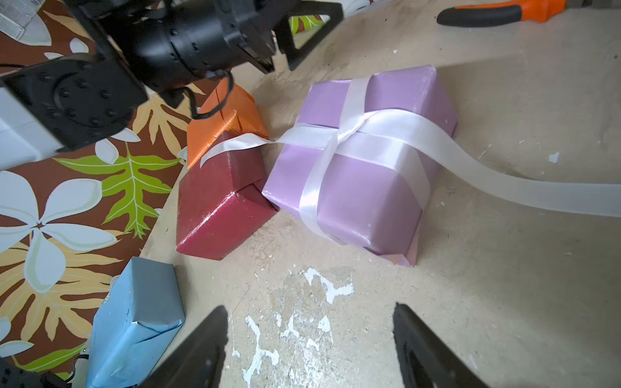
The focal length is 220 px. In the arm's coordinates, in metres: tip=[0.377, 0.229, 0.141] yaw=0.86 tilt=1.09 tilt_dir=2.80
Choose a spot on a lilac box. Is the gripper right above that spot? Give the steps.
Lilac box: pixel (369, 212)
Where the gripper would land: (395, 321)
Gap right in the picture ~ 0.018 m (as if seen from straight overhead; perspective puts the point's pixel left of the landing spot)
Gap up in the picture ~ 0.059 m
Picture right, in the arm's axes = (cos(yaw), sin(yaw)) = (cos(0.86), sin(0.86)) = (0.652, 0.758)
Picture up, in the arm's axes = (-sin(yaw), cos(yaw)) = (-0.758, 0.652)
Move = gap right * picture right + gap up * picture up = 0.018 * (0.652, 0.758) + 0.059 * (-0.758, 0.652) = (-0.033, 0.052) m
Goal = tip + move = (0.377, 0.229) + (-0.033, 0.052) = (0.344, 0.281) m
Length of the move = sqrt((-0.033)**2 + 0.052**2) = 0.062 m
Lined up (within 0.02 m)? 0.062 >= 0.02, so no
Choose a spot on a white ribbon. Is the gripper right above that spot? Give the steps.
White ribbon: pixel (380, 136)
Where the gripper would land: (395, 321)
Gap right in the picture ~ 0.034 m (as if seen from straight overhead; perspective puts the point's pixel left of the landing spot)
Gap up in the picture ~ 0.110 m
Picture right, in the arm's axes = (cos(yaw), sin(yaw)) = (cos(0.86), sin(0.86)) = (0.652, 0.758)
Picture up, in the arm's axes = (-sin(yaw), cos(yaw)) = (-0.758, 0.652)
Move = gap right * picture right + gap up * picture up = 0.034 * (0.652, 0.758) + 0.110 * (-0.758, 0.652) = (-0.061, 0.097) m
Goal = tip + move = (0.377, 0.229) + (-0.061, 0.097) = (0.316, 0.326) m
Length of the move = sqrt((-0.061)**2 + 0.097**2) = 0.115 m
Lined up (within 0.02 m)? 0.115 >= 0.02, so no
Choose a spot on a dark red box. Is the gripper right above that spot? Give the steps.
Dark red box: pixel (223, 209)
Where the gripper would land: (395, 321)
Gap right in the picture ~ -0.173 m
Gap up in the picture ~ 0.116 m
Picture right, in the arm's axes = (cos(yaw), sin(yaw)) = (cos(0.86), sin(0.86)) = (0.652, 0.758)
Picture up, in the arm's axes = (-sin(yaw), cos(yaw)) = (-0.758, 0.652)
Move = gap right * picture right + gap up * picture up = -0.173 * (0.652, 0.758) + 0.116 * (-0.758, 0.652) = (-0.201, -0.056) m
Goal = tip + move = (0.377, 0.229) + (-0.201, -0.056) = (0.176, 0.173) m
Length of the move = sqrt((-0.201)**2 + (-0.056)**2) = 0.209 m
Lined up (within 0.02 m)? 0.209 >= 0.02, so no
